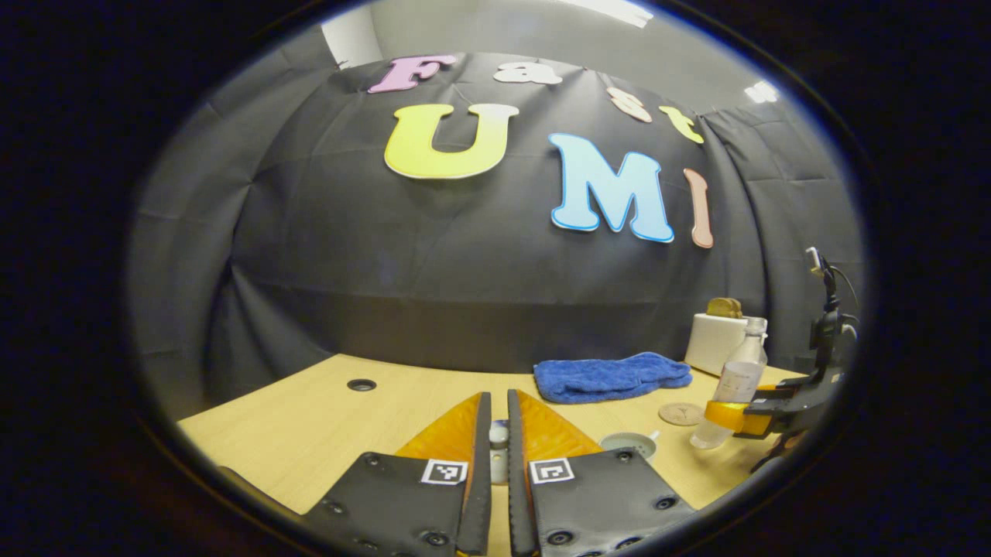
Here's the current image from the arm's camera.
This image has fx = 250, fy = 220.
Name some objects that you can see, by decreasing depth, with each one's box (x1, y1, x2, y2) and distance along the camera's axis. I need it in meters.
blue letter M: [548, 133, 674, 243], 0.551 m
yellow letter U: [385, 104, 519, 179], 0.506 m
blue towel: [534, 352, 692, 404], 0.413 m

